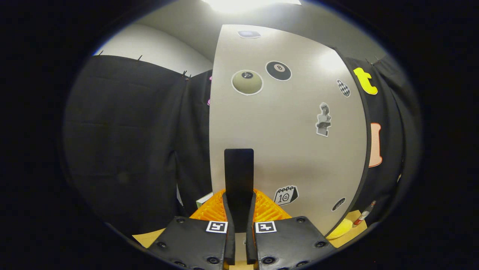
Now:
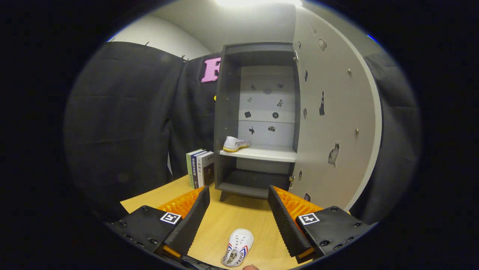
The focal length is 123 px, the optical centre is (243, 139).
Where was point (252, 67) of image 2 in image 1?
hidden
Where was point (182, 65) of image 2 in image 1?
[185, 83]
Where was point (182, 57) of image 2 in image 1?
[184, 73]
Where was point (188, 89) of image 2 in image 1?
[193, 113]
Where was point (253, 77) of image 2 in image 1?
hidden
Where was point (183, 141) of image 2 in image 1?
[193, 176]
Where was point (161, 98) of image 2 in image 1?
[162, 125]
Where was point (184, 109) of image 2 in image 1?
[190, 139]
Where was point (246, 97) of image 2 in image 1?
hidden
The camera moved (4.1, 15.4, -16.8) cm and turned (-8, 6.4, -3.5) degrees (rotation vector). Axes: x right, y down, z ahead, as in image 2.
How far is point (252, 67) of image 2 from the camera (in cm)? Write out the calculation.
Same point in image 1: hidden, so can't triangulate
Estimated depth ≈ 67.0 cm
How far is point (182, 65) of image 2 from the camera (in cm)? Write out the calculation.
Same point in image 1: (185, 83)
Lens distortion: too large to triangulate
Estimated depth ≈ 101.9 cm
